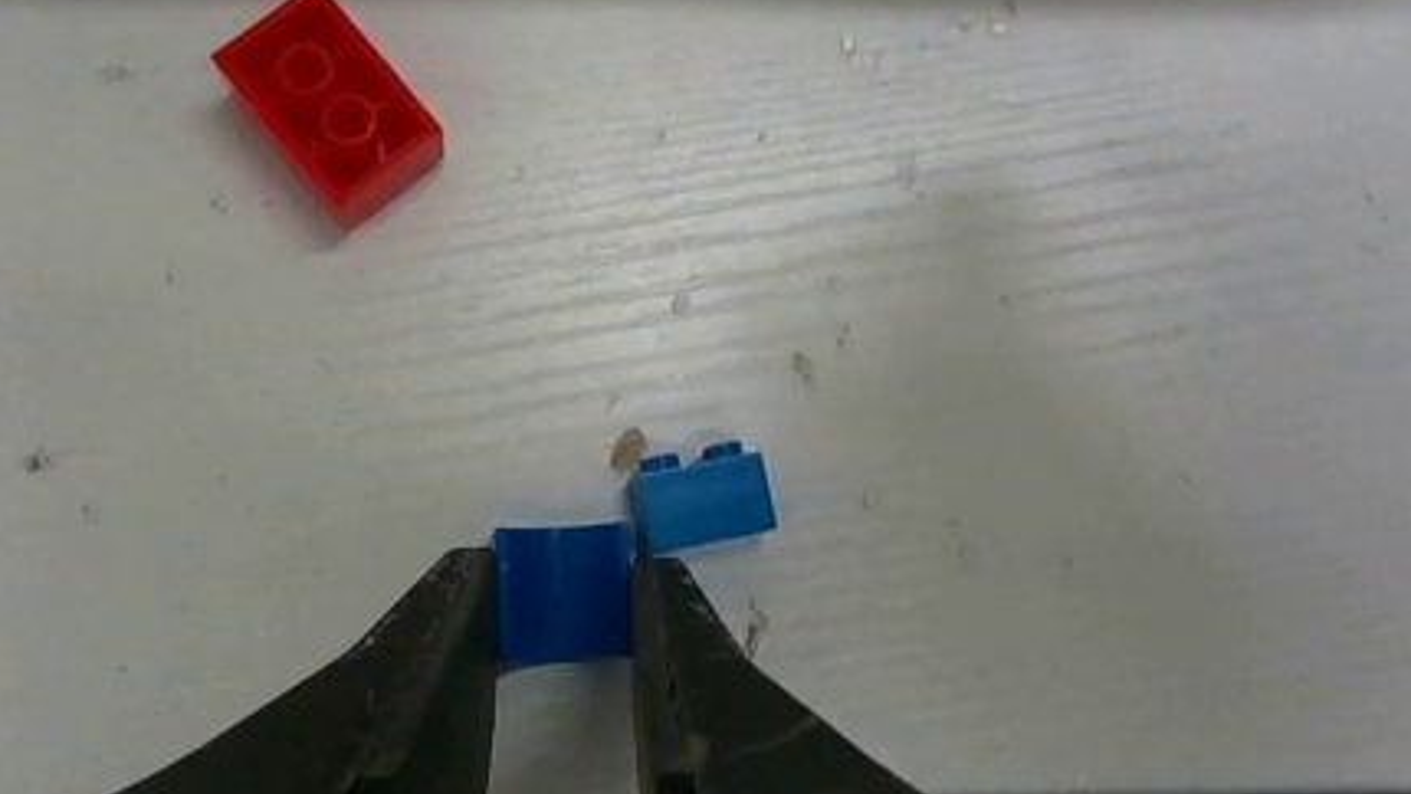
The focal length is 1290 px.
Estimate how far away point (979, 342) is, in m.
0.165
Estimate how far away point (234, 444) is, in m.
0.154
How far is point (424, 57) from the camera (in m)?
0.162
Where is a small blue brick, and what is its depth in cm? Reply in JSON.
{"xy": [566, 592], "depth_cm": 15.0}
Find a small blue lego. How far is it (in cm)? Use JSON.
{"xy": [710, 500], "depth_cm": 15.4}
